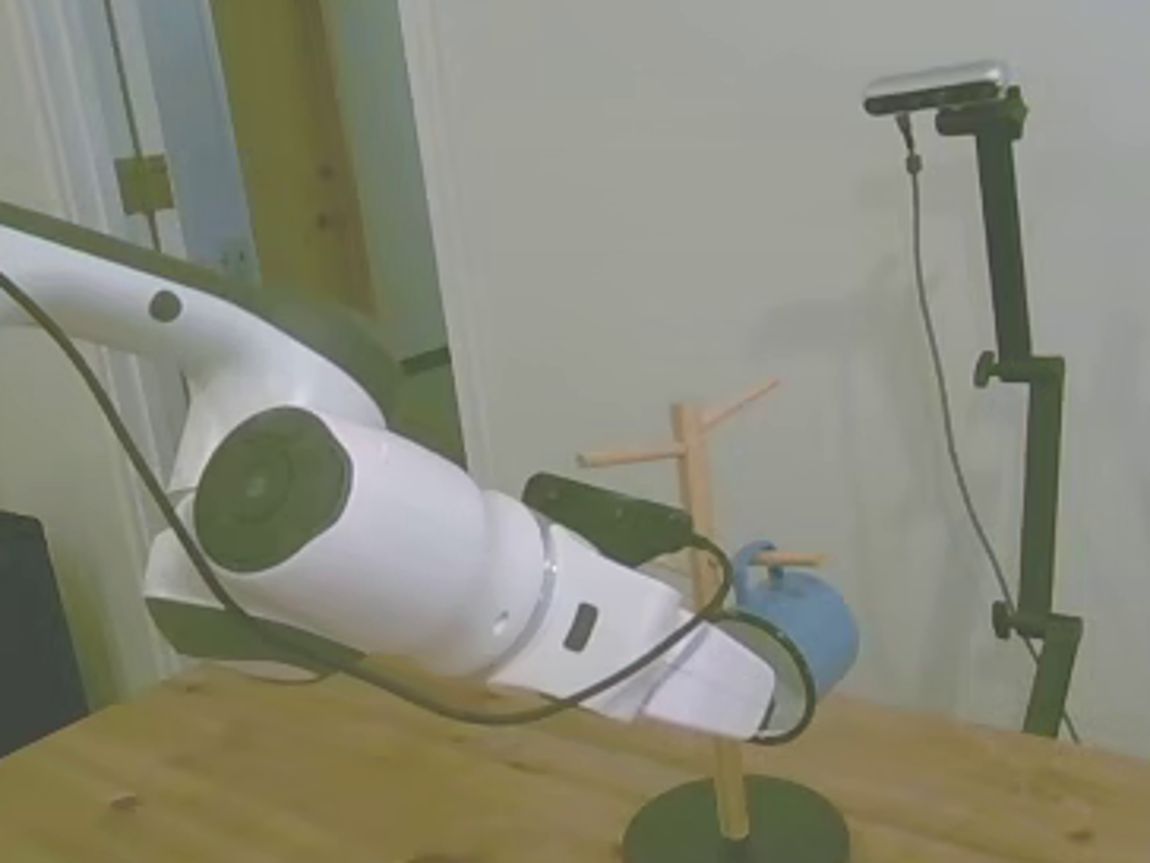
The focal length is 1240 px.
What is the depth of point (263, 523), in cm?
46.6
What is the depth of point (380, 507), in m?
0.470
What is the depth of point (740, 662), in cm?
56.5
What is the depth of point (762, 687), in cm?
57.9
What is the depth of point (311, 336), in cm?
57.3
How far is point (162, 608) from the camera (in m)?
0.543
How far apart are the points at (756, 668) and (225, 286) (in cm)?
29.9
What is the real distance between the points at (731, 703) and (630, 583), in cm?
7.7
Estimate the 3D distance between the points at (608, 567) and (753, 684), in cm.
9.2
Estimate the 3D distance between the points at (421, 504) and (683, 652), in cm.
14.4
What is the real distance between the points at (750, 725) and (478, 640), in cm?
14.0
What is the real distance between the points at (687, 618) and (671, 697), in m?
0.035
